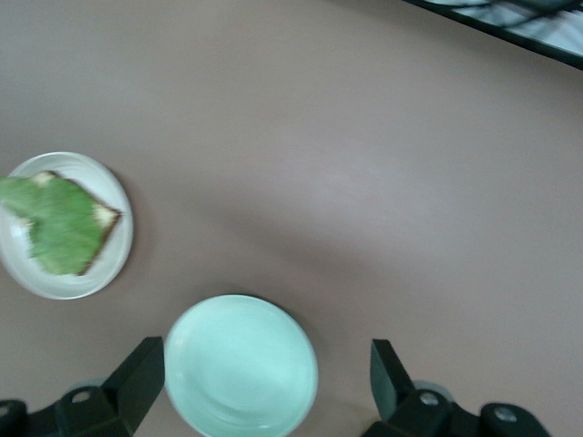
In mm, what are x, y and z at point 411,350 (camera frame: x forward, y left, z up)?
(442, -148, -165)

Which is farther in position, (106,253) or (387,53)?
(106,253)

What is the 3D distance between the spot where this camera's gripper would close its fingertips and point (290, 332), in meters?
0.296

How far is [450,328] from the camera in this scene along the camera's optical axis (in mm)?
434

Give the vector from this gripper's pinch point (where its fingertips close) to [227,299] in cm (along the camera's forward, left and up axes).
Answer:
(28.4, 7.3, -4.2)

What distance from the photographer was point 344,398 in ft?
1.495

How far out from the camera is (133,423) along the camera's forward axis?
12.2cm

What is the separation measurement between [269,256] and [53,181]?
12.36 inches

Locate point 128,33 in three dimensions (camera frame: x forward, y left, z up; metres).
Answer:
(0.474, 0.223, 0.254)

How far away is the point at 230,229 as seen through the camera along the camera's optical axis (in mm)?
467

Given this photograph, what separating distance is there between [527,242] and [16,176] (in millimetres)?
670

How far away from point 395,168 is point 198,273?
29.2 cm

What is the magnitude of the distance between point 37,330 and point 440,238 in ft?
1.899

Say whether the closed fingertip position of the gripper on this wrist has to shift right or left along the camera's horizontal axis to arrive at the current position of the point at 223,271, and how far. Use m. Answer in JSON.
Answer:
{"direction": "left", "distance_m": 0.082}

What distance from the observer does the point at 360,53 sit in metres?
0.435

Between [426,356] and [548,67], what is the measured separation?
1.226 ft

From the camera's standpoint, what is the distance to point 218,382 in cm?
47.0

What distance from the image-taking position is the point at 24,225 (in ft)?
1.600

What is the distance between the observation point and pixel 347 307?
0.451 m

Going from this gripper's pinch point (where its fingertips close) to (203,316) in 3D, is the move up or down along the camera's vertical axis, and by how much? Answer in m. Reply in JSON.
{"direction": "down", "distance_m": 0.066}

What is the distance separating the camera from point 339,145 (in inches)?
17.47

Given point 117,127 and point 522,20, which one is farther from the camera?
point 117,127

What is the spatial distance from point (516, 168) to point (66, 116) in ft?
1.956

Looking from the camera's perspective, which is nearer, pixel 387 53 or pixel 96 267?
pixel 387 53

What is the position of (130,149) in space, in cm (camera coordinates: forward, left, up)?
(48.1, 22.3, 9.6)
